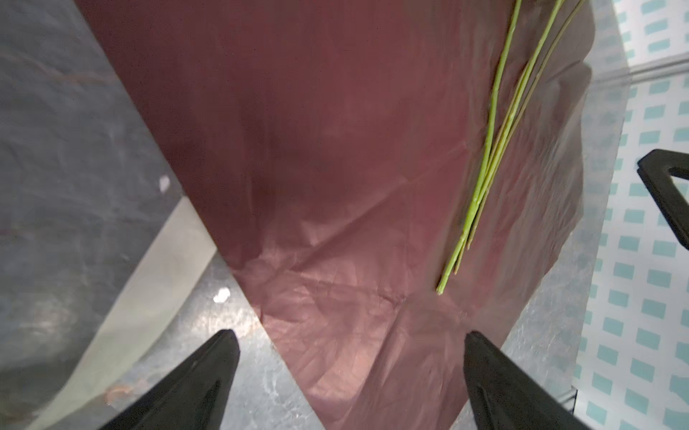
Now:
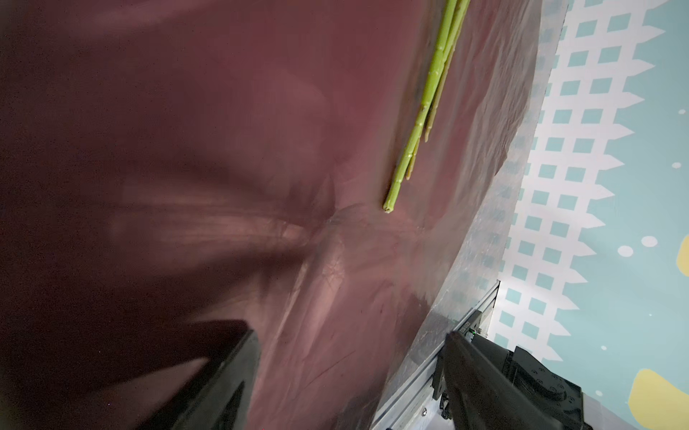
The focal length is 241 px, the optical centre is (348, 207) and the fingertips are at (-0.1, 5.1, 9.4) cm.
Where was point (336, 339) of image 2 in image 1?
[399, 380]
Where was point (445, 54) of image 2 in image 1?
[481, 195]
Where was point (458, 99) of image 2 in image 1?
[494, 221]
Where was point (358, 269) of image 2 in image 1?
[416, 333]
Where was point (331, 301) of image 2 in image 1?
[398, 353]
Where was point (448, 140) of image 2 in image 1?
[486, 250]
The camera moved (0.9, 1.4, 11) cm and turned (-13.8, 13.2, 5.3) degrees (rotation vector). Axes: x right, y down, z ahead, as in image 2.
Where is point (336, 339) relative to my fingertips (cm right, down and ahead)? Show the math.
Match in image 1: (399, 380)
Lens distortion: small, but non-square pixels can throw off triangulation
Estimated depth: about 14.0 cm
Right of the camera: about -0.8 cm
Down from the camera: about 7.2 cm
Offset = (right, down, depth) - fingertips = (-0.8, 7.2, 14.0) - (-0.1, 5.1, 9.4) = (-0.7, 2.1, 4.6) cm
Between the fingers? no
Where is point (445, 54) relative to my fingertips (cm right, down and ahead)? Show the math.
Match in image 1: (481, 195)
Lens distortion: small, but non-square pixels can throw off triangulation
Estimated depth: about 14.2 cm
Right of the camera: about 5.7 cm
Down from the camera: about -8.5 cm
Offset = (right, down, depth) - fingertips = (5.7, -8.5, 14.2) - (-0.1, 5.1, 9.4) = (5.8, -13.6, 4.8) cm
Between the fingers? no
